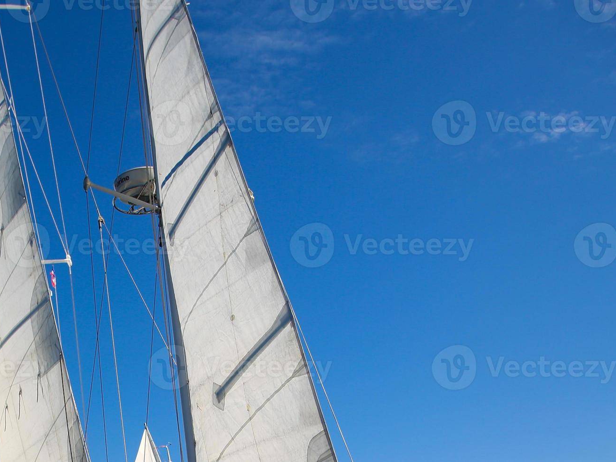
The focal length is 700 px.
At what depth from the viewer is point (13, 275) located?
14.5 m

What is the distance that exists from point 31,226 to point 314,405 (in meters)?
9.15

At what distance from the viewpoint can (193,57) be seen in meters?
10.3

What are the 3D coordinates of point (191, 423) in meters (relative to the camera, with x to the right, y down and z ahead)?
(-1.54, 2.52, 9.13)

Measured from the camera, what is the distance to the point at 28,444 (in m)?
13.6

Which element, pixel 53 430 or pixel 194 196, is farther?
pixel 53 430

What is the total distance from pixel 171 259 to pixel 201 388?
1.89 meters

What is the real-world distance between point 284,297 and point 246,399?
1.34 meters

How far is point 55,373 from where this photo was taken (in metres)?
13.6

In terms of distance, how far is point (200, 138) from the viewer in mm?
9979

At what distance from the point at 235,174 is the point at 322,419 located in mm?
3448

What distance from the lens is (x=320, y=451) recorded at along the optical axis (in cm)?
788

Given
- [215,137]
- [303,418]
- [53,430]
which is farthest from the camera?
[53,430]

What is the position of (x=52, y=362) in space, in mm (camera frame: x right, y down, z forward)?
(-5050, 2601, 13673)

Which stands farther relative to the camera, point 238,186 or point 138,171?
point 138,171

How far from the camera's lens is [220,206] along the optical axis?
31.0ft

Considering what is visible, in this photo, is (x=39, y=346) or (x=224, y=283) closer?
(x=224, y=283)

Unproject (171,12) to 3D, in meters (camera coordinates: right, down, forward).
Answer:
(-2.12, -3.39, 10.79)

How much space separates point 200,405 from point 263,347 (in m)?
1.27

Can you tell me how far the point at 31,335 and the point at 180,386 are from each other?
19.4ft

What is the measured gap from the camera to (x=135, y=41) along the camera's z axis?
39.4 feet

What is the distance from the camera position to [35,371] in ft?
45.3

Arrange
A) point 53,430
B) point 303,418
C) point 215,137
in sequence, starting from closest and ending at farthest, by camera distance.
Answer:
point 303,418, point 215,137, point 53,430
